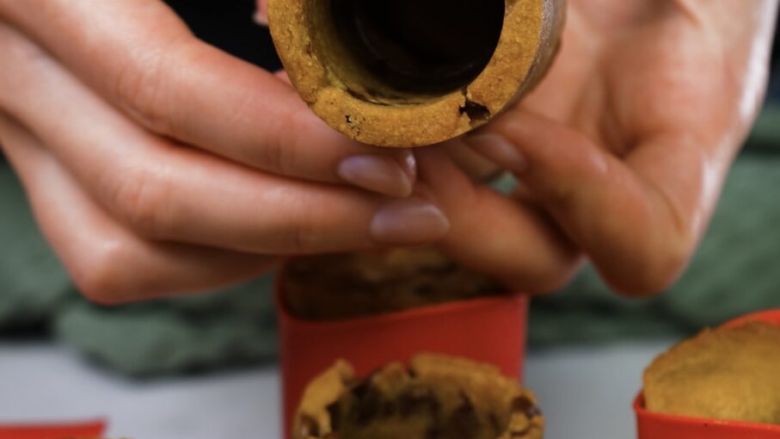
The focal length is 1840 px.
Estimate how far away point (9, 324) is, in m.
0.500
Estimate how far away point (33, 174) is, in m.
0.416
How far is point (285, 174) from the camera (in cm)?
37.5
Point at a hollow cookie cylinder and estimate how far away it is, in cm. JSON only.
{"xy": [416, 7], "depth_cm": 35.0}
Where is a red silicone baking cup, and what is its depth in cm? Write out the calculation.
Pixel: (401, 341)
Endpoints: (281, 356), (525, 323)
Size in the image = √((525 - 281)² + (356 - 323)²) = 246 px
Actual size ≈ 5.5 cm
Distance from the camera = focal length × actual size / size in the image = 1840 × 5.5 / 246 = 41.1 cm
